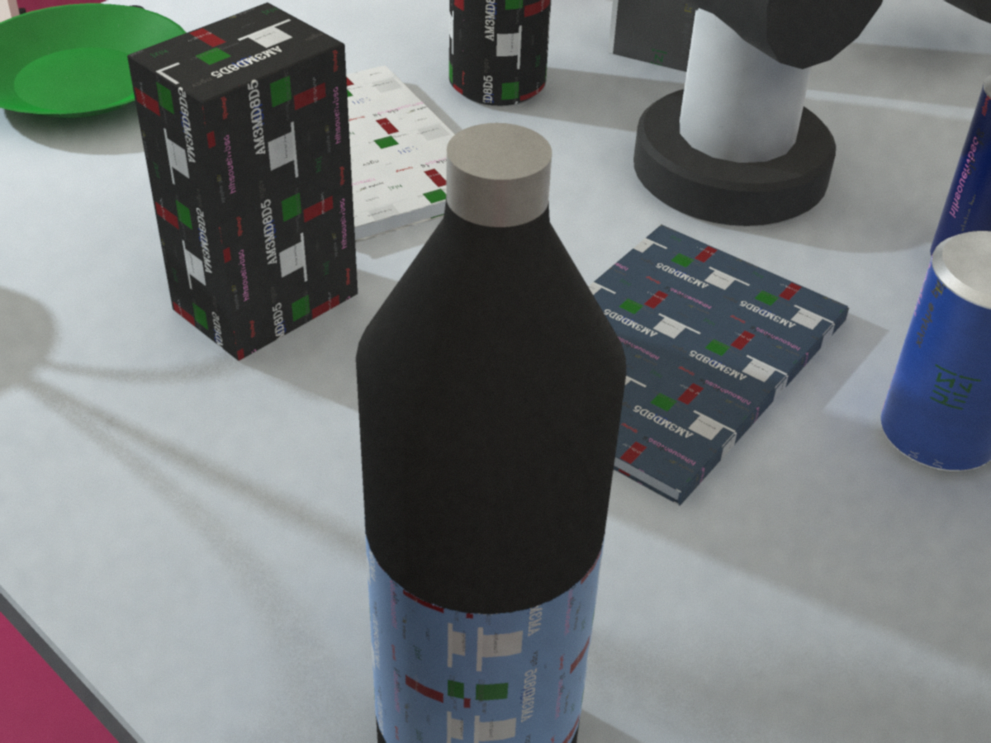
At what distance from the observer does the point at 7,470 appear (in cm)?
68.3

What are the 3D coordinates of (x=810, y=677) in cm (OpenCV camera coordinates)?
(14.9, 14.5, 60.0)

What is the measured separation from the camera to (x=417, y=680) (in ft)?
1.54

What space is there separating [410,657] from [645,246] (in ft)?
1.44

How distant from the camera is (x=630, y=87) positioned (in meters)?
1.01

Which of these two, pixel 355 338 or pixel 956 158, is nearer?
pixel 355 338

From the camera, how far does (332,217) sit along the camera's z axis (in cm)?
75.1

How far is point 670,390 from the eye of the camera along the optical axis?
73.1cm

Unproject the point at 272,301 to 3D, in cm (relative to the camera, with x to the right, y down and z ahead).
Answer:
(-13.2, -4.1, 74.9)

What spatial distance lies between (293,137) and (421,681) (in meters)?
0.34

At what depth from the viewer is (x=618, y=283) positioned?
804 mm

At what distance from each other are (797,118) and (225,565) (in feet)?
1.63

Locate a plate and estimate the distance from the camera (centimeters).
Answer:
[75,57], 101.3 centimeters

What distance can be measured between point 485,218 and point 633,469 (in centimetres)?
35.5

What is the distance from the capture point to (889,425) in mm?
713

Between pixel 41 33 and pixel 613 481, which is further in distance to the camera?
pixel 41 33

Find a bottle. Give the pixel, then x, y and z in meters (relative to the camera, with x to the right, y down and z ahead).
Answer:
(486, 461), at (-0.003, 0.027, 0.381)

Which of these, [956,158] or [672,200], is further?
[956,158]

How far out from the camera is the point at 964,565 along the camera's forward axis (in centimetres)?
65.4
